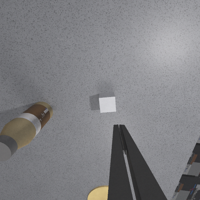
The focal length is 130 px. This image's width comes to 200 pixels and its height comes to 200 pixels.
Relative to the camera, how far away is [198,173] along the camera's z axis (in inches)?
43.02

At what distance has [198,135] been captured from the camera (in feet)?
0.950

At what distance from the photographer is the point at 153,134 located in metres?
0.291

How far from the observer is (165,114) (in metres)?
0.275

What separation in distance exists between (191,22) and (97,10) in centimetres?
15.9

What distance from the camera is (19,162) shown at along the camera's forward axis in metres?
0.328

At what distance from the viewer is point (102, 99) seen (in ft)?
0.781

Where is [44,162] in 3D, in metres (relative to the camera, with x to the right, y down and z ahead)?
(-0.135, 0.150, 0.326)

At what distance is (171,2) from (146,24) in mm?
49

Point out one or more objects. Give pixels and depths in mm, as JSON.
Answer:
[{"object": "coaster", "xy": [99, 193], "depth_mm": 350}, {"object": "bottle", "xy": [19, 131], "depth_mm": 186}, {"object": "block", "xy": [107, 102], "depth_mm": 239}]

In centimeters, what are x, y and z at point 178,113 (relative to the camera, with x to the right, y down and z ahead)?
(16.5, 2.8, 27.3)

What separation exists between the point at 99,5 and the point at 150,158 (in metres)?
0.330

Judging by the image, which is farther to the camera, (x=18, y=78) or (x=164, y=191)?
(x=164, y=191)

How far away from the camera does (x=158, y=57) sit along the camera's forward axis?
0.784 ft

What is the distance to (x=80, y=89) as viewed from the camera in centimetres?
26.4

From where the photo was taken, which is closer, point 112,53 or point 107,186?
point 112,53

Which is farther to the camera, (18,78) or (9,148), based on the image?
(18,78)

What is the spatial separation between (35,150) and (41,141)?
1.22 inches
